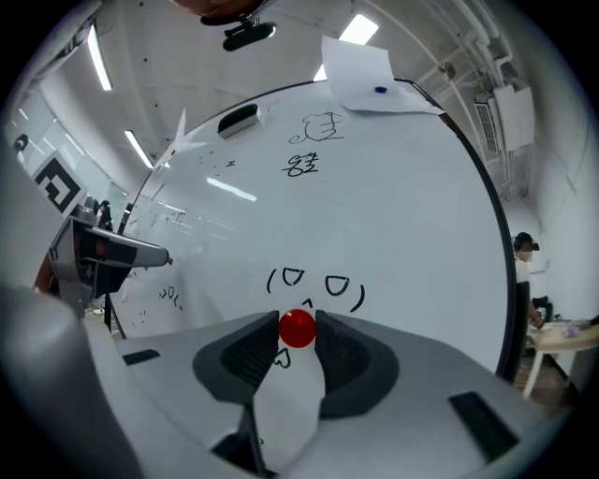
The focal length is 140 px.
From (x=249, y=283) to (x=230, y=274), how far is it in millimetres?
29

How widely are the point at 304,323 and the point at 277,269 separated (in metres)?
0.059

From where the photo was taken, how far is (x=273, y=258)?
0.145 m

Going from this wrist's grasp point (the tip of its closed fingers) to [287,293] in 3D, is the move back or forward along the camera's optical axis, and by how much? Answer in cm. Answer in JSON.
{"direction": "forward", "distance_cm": 2.3}

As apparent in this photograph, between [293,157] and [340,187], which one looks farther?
[293,157]

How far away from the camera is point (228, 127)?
0.863 feet

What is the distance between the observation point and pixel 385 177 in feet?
0.457

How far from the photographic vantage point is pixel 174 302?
0.553 feet

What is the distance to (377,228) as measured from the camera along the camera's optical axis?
12.5 cm

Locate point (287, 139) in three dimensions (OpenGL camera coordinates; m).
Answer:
(-0.019, 0.171, -0.208)

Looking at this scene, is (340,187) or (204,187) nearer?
(340,187)

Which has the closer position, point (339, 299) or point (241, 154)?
point (339, 299)

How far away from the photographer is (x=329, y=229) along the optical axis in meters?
0.138

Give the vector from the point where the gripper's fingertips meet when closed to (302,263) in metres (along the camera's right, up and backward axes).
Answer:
(0.011, 0.031, -0.028)

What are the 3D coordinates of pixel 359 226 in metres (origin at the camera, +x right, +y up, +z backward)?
(0.059, 0.014, -0.130)

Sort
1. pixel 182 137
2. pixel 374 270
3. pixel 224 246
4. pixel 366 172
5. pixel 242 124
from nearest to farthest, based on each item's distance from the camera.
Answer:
pixel 374 270 → pixel 366 172 → pixel 224 246 → pixel 242 124 → pixel 182 137

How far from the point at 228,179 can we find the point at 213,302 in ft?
0.636

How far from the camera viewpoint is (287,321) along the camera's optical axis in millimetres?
102

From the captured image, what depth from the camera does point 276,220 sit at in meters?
0.159

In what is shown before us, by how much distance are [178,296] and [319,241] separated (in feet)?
0.737

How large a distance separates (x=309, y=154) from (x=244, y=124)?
8.89 inches

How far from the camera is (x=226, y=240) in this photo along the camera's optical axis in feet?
0.564

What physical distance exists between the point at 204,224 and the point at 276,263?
14.4 centimetres

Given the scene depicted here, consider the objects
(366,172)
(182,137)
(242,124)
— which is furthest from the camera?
(182,137)

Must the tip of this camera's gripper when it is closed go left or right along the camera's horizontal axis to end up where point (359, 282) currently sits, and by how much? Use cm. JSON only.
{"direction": "right", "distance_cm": 6.0}

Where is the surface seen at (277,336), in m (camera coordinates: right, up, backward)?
(-0.017, -0.077, -0.100)

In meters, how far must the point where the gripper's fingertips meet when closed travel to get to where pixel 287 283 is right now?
0.028
